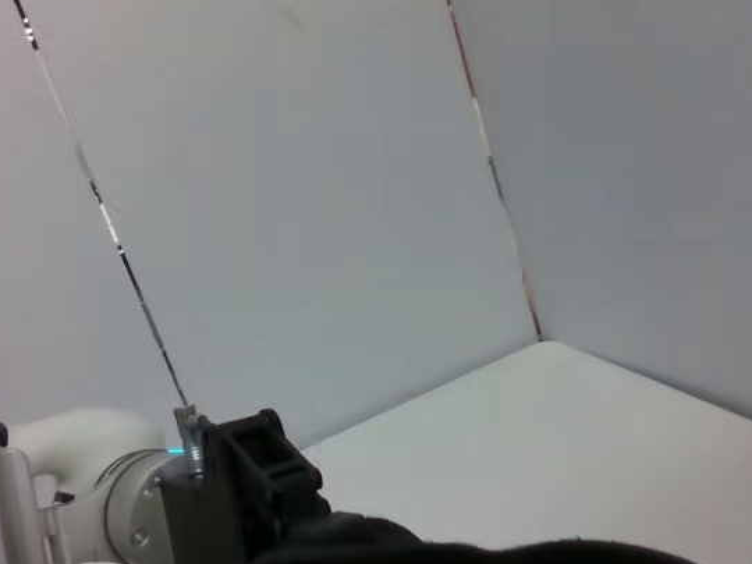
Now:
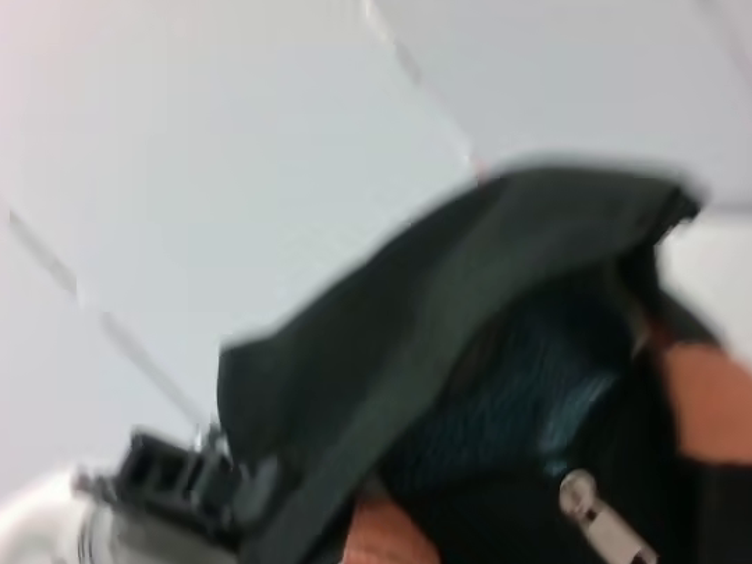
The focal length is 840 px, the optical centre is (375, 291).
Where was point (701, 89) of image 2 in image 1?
out of view
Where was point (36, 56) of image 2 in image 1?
[175, 12]
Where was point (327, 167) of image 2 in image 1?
[398, 210]
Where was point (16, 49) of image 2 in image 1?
out of view
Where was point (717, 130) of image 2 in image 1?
out of view
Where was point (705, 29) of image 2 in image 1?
out of view
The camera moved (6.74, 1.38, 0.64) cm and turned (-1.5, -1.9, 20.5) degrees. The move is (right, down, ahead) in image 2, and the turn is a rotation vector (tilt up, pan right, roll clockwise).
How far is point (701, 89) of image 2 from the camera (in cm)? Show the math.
Match in image 1: out of view, so can't triangulate
Estimated depth ≈ 60.0 cm
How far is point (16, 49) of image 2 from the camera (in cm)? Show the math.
Match in image 1: out of view, so can't triangulate
Estimated depth ≈ 76.9 cm
